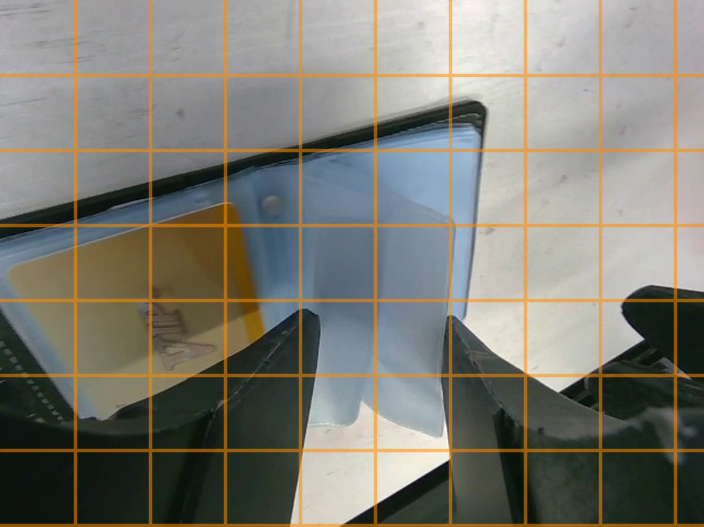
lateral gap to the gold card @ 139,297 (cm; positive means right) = -6.4
